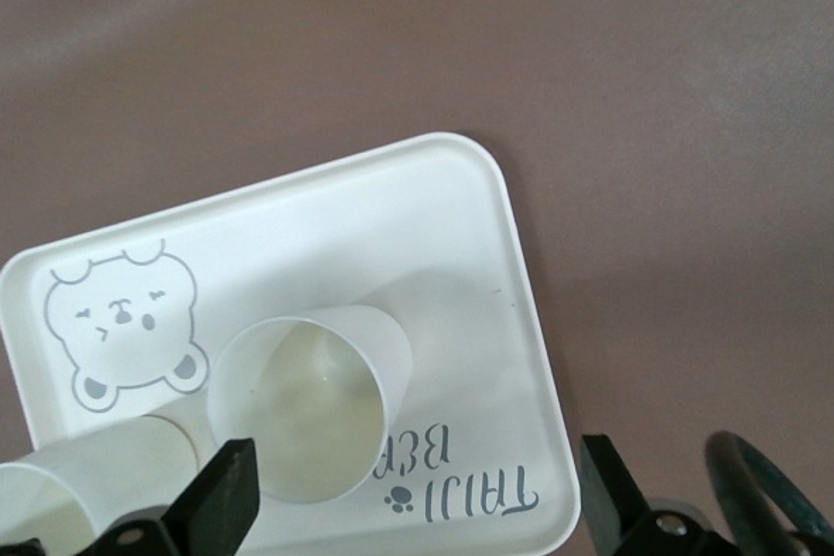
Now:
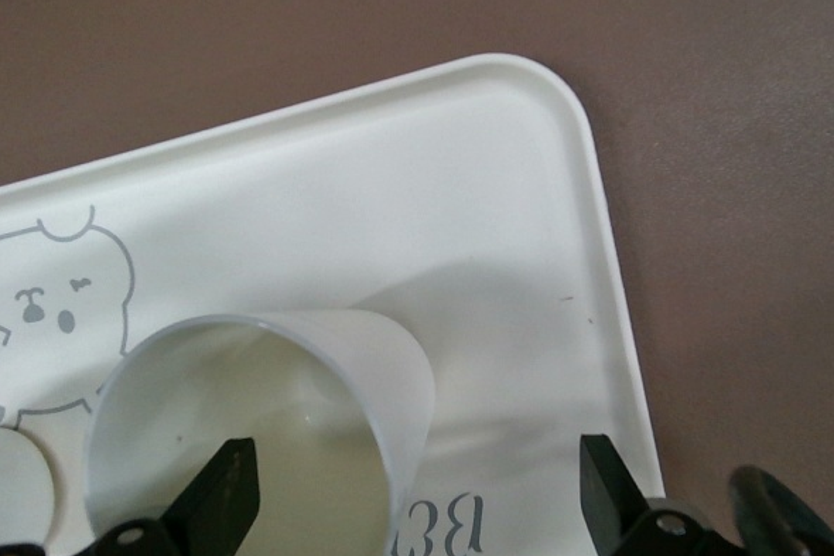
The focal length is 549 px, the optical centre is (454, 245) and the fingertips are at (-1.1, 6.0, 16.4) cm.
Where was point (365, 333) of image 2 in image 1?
[363, 320]
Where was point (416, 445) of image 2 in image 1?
[402, 394]
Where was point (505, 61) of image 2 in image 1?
[448, 137]
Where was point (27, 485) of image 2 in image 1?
[128, 436]
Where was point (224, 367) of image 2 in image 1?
[272, 346]
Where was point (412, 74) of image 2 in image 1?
[385, 146]
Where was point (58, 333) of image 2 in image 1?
[142, 330]
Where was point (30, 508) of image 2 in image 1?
[132, 449]
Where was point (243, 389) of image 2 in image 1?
[284, 361]
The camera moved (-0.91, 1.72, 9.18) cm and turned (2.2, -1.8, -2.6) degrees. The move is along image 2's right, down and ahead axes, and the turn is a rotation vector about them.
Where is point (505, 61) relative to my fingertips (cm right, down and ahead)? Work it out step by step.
Match in image 1: (448, 137)
Lens distortion: small
Corrected for the turn = (448, 137) rotated by (-2.2, 1.8, 2.6) degrees = (470, 159)
Parallax in y = 159 - 61 = 98 px
Pixels from centre = 159 - 245 = -86 px
Depth = (focal length * move down - pixels from centre * move ahead) / parallax = (549 * 1.72 - (-86) * 9.18) / 98 = (944.28 - (-789.48)) / 98 = 1733.76 / 98 = 17.7 cm
Right of the camera = (x - centre x) * depth / focal length = (505 - 454) * 17.7 / 549 = 1.6 cm
Down from the camera = (y - centre y) * depth / focal length = (61 - 245) * 17.7 / 549 = -5.9 cm
From the fingertips = (right, down, depth) - fingertips = (1.6, -5.9, 17.7) - (-1.1, 6.0, 16.4) = (2.7, -11.9, 1.3) cm
Is that point where the fingertips would close? no
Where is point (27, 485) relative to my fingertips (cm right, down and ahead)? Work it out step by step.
Match in image 1: (128, 436)
Lens distortion: small
Corrected for the turn = (128, 436) rotated by (-2.2, 1.8, 2.6) degrees = (138, 442)
Parallax in x = 138 - 27 = 111 px
Pixels from centre = 138 - 454 = -316 px
Depth = (focal length * move right - pixels from centre * move ahead) / parallax = (549 * (-0.91) - (-316) * 9.18) / 111 = (-499.59 - (-2900.88)) / 111 = 2401.29 / 111 = 21.6 cm
Right of the camera: about -17.0 cm
Down from the camera: about 9.6 cm
From the fingertips = (right, down, depth) - fingertips = (-17.0, 9.6, 21.6) - (-1.1, 6.0, 16.4) = (-15.9, 3.6, 5.2) cm
Is that point where the fingertips would close? no
